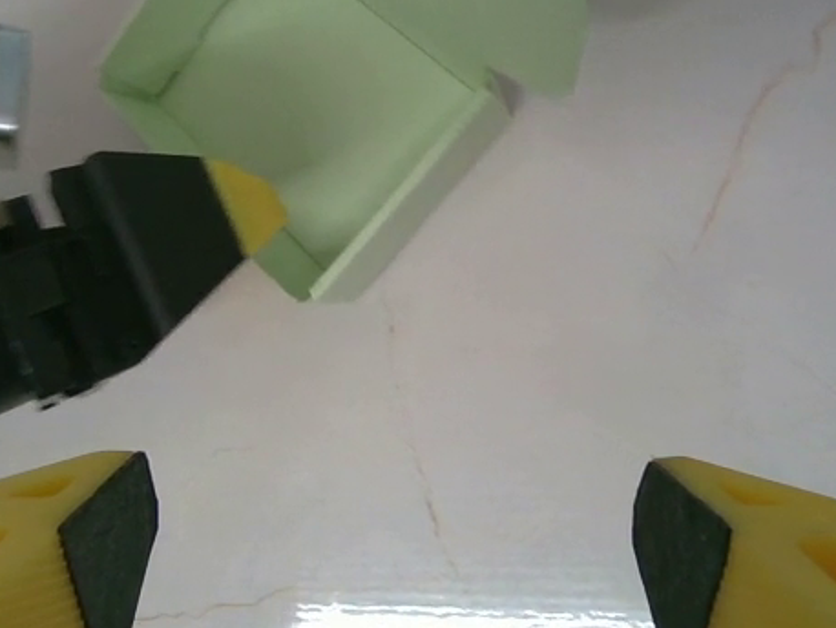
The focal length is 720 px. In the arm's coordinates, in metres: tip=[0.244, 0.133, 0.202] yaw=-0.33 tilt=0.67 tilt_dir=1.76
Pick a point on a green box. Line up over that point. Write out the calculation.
Green box: pixel (334, 106)
Going straight down, the gripper lands at: (575, 372)
Gap right in the image ≈ -0.102 m
Gap up in the image ≈ 0.112 m
Image right, in the arm's axes = (cos(yaw), sin(yaw)) = (cos(-0.33), sin(-0.33)) = (0.946, -0.324)
Image up, in the arm's axes = (-sin(yaw), cos(yaw)) = (0.324, 0.946)
Move = gap right · image right + gap up · image up = -0.102 · (0.946, -0.324) + 0.112 · (0.324, 0.946) = (-0.060, 0.139) m
Goal = tip + move = (0.244, 0.133) + (-0.060, 0.139) = (0.184, 0.272) m
Distance to move = √((-0.060)² + 0.139²) = 0.151 m
Already lined up (within 0.02 m)? 0.151 ≥ 0.02, so no
